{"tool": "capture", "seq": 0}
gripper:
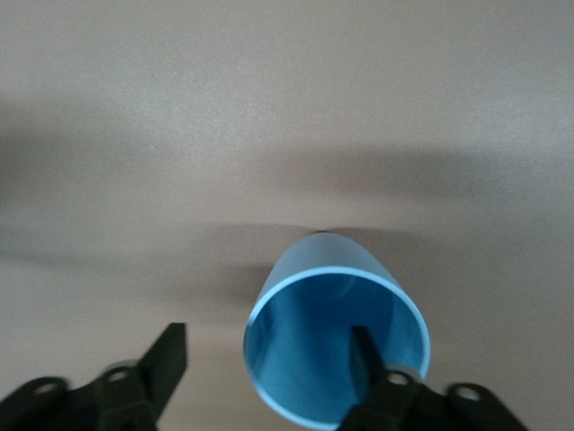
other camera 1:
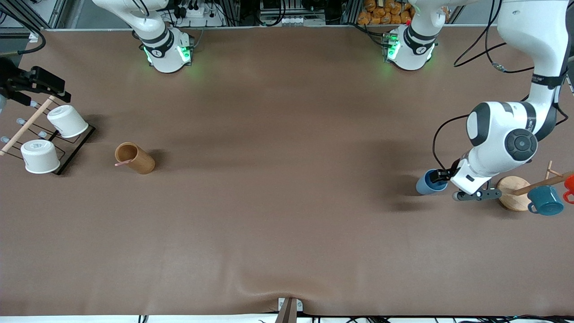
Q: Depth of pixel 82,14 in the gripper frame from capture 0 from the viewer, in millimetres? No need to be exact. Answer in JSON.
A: {"value_mm": 220}
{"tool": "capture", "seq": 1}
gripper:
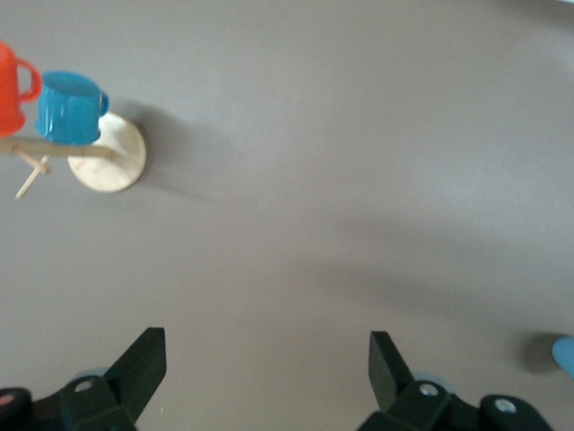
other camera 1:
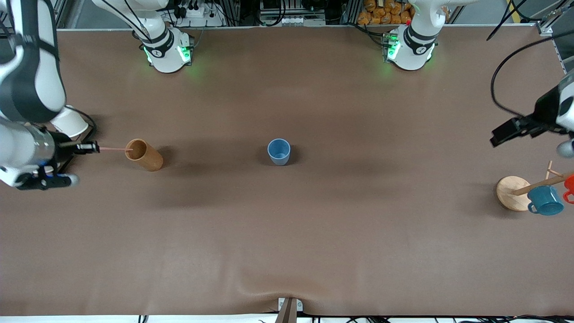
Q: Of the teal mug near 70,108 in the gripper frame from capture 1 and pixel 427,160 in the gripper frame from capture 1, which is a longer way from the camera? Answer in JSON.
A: {"value": "pixel 427,160 in the gripper frame from capture 1"}
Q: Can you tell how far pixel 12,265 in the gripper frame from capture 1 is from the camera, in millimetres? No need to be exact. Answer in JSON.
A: {"value_mm": 619}
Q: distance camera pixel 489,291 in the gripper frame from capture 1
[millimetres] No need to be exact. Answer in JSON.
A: {"value_mm": 608}
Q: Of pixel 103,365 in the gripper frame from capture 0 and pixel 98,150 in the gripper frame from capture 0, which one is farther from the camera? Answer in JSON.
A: {"value": "pixel 103,365 in the gripper frame from capture 0"}
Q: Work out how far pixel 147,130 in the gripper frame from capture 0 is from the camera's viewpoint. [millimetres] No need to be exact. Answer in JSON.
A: {"value_mm": 234}
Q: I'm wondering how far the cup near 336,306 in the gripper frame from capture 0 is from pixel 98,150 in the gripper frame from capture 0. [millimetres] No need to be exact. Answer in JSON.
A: {"value_mm": 198}
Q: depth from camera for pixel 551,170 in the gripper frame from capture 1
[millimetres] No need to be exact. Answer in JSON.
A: {"value_mm": 575}
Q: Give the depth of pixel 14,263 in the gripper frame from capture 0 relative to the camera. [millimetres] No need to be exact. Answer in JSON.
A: {"value_mm": 261}
